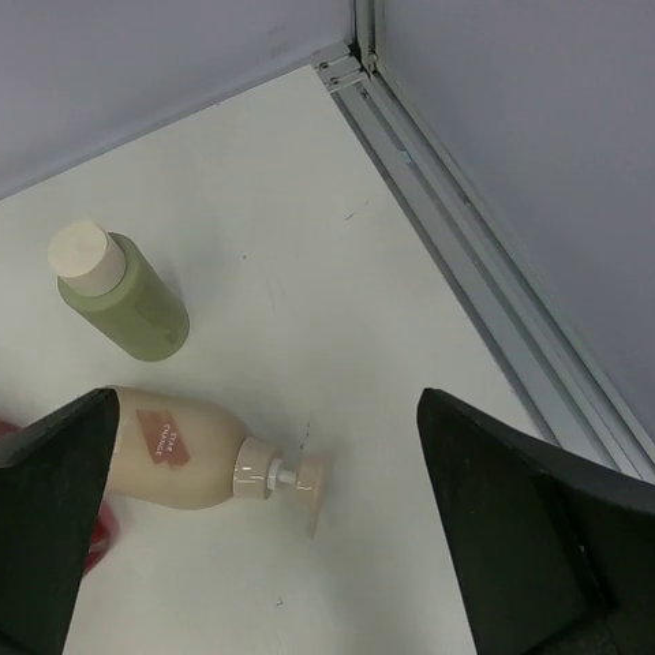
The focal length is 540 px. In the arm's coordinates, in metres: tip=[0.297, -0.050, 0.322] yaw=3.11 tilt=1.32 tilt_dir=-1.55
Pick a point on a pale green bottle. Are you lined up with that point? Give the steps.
Pale green bottle: pixel (107, 280)
Spot straight below the gripper: (346, 522)
Offset right in the image ≈ -0.152 m
Offset up in the image ≈ 0.154 m
Image right, in the arm's axes = (cos(yaw), sin(yaw)) = (cos(3.11), sin(3.11)) = (-1.000, 0.032)
Image up, in the arm's axes = (-sin(yaw), cos(yaw)) = (-0.032, -1.000)
Move = offset right * image right + offset up * image up = -0.152 * (-1.000, 0.032) + 0.154 * (-0.032, -1.000) = (0.147, -0.159) m
Target = tip + move = (0.297, -0.050) + (0.147, -0.159) = (0.444, -0.209) m
Length of the move = sqrt(0.147^2 + (-0.159)^2) = 0.217 m
Lined up (within 0.02 m)? 0.217 >= 0.02, so no
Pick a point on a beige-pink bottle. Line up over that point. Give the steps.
Beige-pink bottle: pixel (186, 456)
Spot straight below the gripper: (346, 522)
Offset right in the image ≈ -0.113 m
Offset up in the image ≈ 0.043 m
Image right, in the arm's axes = (cos(yaw), sin(yaw)) = (cos(3.11), sin(3.11)) = (-1.000, 0.032)
Image up, in the arm's axes = (-sin(yaw), cos(yaw)) = (-0.032, -1.000)
Move = offset right * image right + offset up * image up = -0.113 * (-1.000, 0.032) + 0.043 * (-0.032, -1.000) = (0.112, -0.047) m
Target = tip + move = (0.297, -0.050) + (0.112, -0.047) = (0.409, -0.097) m
Length of the move = sqrt(0.112^2 + (-0.047)^2) = 0.121 m
Lined up to begin with (within 0.02 m)? 0.121 >= 0.02, so no
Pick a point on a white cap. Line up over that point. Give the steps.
White cap: pixel (85, 258)
Spot straight below the gripper: (346, 522)
Offset right in the image ≈ -0.161 m
Offset up in the image ≈ 0.164 m
Image right, in the arm's axes = (cos(yaw), sin(yaw)) = (cos(3.11), sin(3.11)) = (-1.000, 0.032)
Image up, in the arm's axes = (-sin(yaw), cos(yaw)) = (-0.032, -1.000)
Move = offset right * image right + offset up * image up = -0.161 * (-1.000, 0.032) + 0.164 * (-0.032, -1.000) = (0.156, -0.169) m
Target = tip + move = (0.297, -0.050) + (0.156, -0.169) = (0.453, -0.219) m
Length of the move = sqrt(0.156^2 + (-0.169)^2) = 0.230 m
Lined up to begin with (within 0.02 m)? 0.230 >= 0.02, so no
